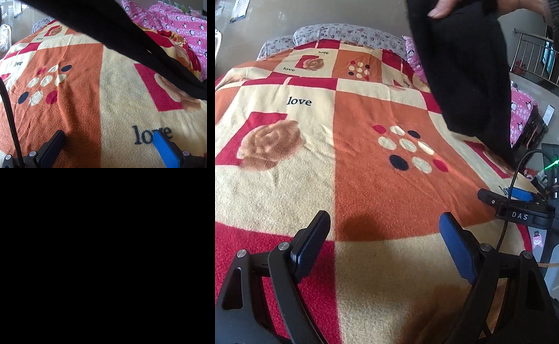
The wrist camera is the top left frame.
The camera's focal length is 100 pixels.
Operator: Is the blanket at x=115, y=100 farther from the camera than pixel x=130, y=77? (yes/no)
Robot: no
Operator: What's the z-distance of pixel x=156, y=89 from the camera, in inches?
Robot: 6.6 inches
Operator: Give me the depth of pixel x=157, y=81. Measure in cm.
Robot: 18.9 centimetres
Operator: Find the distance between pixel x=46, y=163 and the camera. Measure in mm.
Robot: 55 millimetres
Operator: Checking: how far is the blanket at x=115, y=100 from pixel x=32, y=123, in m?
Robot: 0.130 metres
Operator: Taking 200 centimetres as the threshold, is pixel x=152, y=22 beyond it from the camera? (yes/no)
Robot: no
